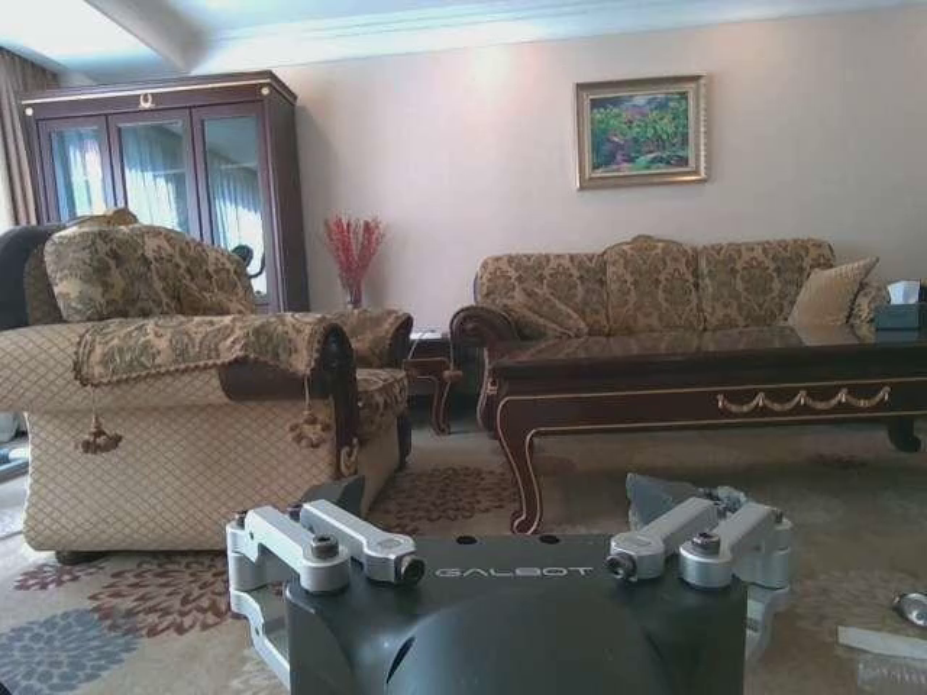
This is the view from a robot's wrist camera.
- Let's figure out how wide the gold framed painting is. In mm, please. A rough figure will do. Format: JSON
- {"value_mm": 772}
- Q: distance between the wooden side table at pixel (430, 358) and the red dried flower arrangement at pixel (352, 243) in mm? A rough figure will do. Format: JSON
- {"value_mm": 1151}
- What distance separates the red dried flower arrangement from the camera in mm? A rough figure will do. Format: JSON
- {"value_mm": 3621}
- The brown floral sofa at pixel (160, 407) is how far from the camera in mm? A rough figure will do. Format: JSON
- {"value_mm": 1456}
